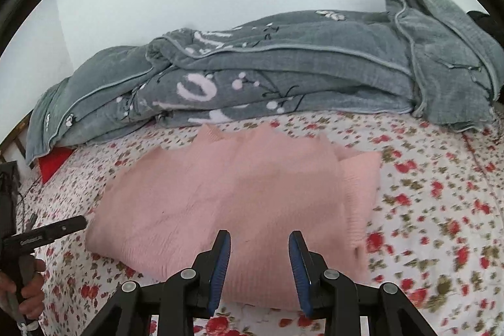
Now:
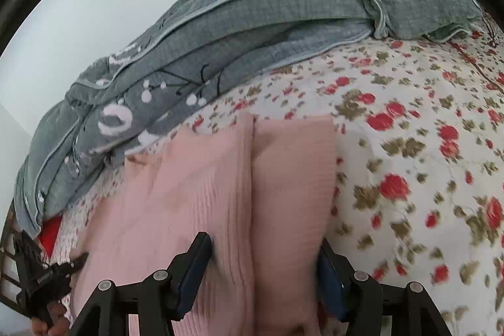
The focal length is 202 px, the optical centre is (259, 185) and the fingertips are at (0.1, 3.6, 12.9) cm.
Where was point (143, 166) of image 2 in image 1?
[220, 138]
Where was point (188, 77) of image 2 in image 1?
[278, 88]
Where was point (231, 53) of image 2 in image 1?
[316, 86]
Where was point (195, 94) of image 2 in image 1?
[277, 102]
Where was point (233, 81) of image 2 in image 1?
[309, 106]
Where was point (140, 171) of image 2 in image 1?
[215, 140]
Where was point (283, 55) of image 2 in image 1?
[350, 105]
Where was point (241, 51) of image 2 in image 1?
[322, 87]
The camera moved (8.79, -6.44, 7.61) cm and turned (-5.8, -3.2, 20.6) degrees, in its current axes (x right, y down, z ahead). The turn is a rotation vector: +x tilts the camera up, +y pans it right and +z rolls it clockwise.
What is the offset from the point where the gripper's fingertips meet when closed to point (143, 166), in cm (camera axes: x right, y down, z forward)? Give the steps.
Same point in image 1: (220, 138)
Lens distortion: too large to triangulate
Depth by eye ≈ 24.4 cm
Right of the camera ≈ -15.9 cm
Down from the camera ≈ -2.5 cm
Offset = (right, down, depth) - fingertips = (-15.9, -2.5, 24.4) - (0.1, 3.6, 12.9) = (-16.0, -6.1, 11.5) cm
If I closed now, would that point be between the fingertips? no
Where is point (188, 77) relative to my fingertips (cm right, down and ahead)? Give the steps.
Same point in image 1: (278, 88)
Lens distortion: too large to triangulate
Depth by eye ≈ 25.8 cm
Right of the camera ≈ -10.7 cm
Down from the camera ≈ -16.1 cm
Offset = (right, down, depth) - fingertips = (-10.7, -16.1, 25.8) - (0.1, 3.6, 12.9) = (-10.8, -19.7, 12.9) cm
If I closed now, would that point be between the fingertips? no
